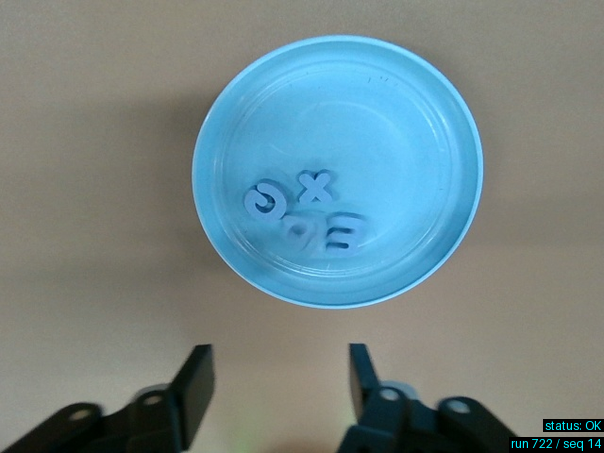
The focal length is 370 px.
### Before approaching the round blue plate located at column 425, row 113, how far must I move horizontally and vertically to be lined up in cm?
9.1 cm right, 12.5 cm up

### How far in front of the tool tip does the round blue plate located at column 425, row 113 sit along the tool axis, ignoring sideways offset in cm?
8.7 cm

